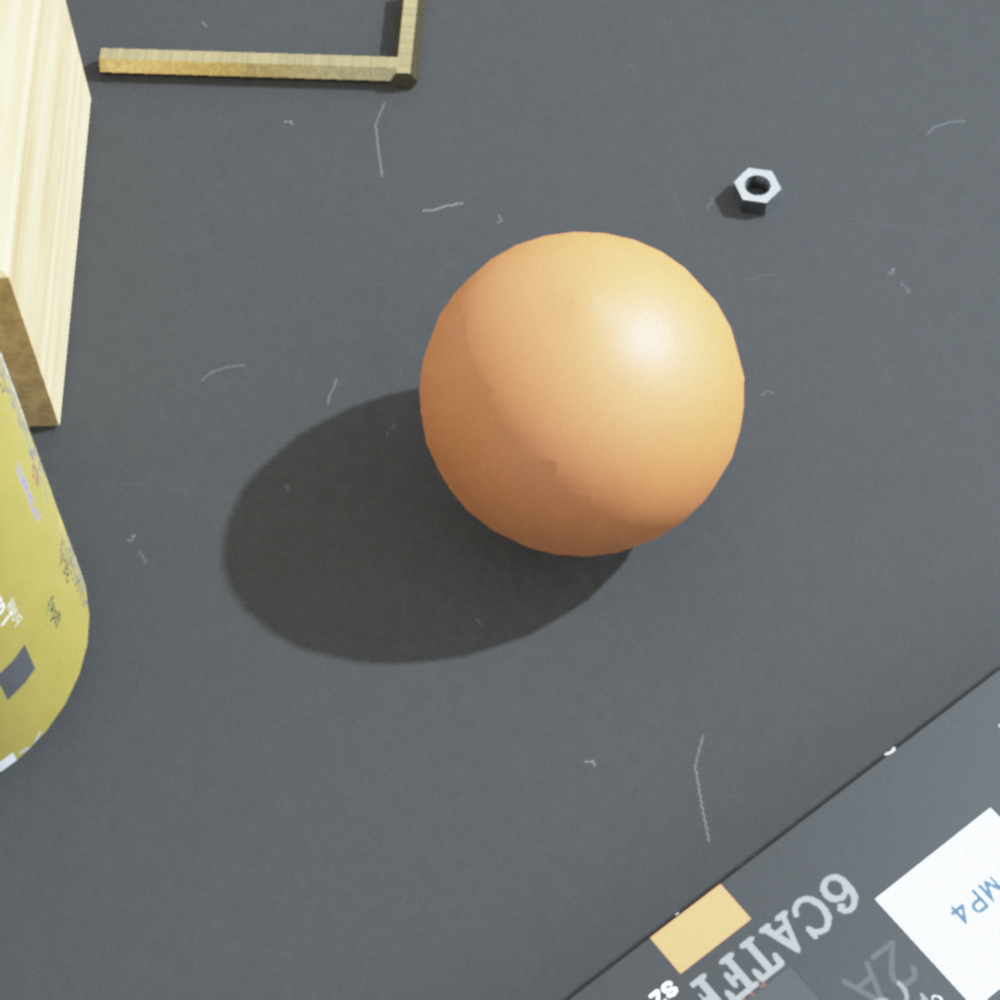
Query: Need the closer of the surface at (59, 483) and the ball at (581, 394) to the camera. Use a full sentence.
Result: Checking the surface at (59, 483) against the ball at (581, 394), the one with less depth is the ball at (581, 394).
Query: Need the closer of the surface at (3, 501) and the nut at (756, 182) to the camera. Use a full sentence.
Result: Checking the surface at (3, 501) against the nut at (756, 182), the one with less depth is the surface at (3, 501).
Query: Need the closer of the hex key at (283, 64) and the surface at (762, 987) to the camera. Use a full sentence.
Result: Checking the hex key at (283, 64) against the surface at (762, 987), the one with less depth is the surface at (762, 987).
